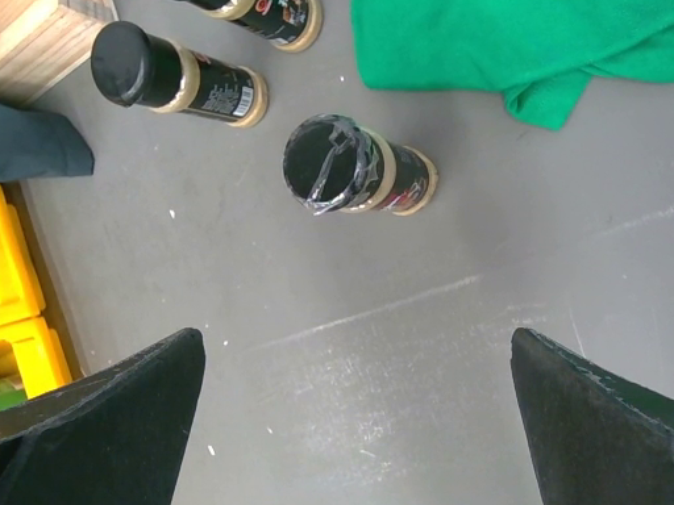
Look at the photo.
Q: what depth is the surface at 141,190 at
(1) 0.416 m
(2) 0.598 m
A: 1
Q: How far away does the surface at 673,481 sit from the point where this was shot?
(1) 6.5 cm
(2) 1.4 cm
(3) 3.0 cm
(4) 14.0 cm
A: 1
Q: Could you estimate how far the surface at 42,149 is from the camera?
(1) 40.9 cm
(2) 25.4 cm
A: 1
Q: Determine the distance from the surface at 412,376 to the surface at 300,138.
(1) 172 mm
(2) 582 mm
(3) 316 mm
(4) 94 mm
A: 1
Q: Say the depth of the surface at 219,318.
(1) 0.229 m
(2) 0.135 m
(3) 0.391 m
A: 3
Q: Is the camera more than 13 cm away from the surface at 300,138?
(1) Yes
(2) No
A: 1
